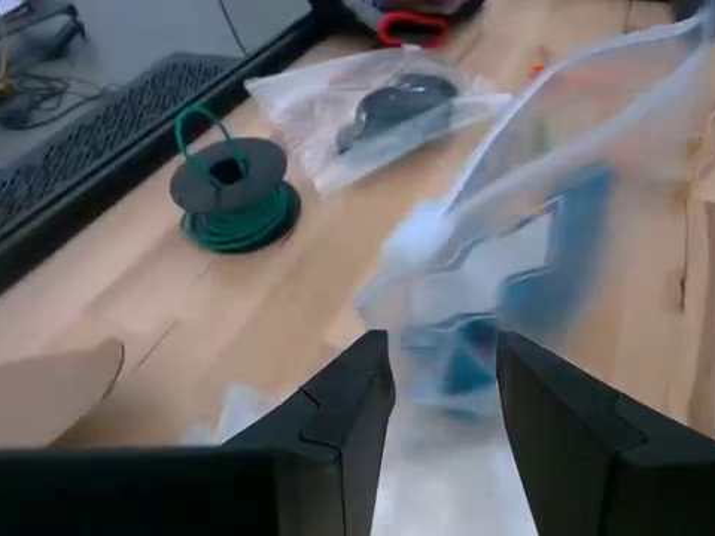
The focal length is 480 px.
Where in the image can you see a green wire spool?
(233, 194)

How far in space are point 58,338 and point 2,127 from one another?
6.957 feet

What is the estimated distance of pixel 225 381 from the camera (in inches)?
9.25

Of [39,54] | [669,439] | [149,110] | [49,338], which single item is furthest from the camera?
[39,54]

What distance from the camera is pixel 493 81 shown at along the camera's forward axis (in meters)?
0.398

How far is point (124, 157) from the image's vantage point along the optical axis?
0.344 meters

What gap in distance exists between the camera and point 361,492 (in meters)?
0.072

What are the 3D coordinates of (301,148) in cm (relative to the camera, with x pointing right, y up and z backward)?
(-3.9, 8.5, -34.8)

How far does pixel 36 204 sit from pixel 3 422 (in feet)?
0.568

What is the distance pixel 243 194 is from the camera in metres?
0.275

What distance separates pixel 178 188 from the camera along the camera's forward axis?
285 millimetres

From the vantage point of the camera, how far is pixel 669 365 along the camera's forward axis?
20.9 cm

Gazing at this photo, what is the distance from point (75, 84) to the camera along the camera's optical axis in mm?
2132

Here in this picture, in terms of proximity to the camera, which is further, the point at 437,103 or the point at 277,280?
the point at 437,103

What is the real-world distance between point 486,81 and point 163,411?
0.310 metres

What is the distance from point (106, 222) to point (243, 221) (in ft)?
0.336

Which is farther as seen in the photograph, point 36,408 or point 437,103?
point 437,103

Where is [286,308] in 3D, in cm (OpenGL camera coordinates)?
(-3.7, -2.2, -26.0)
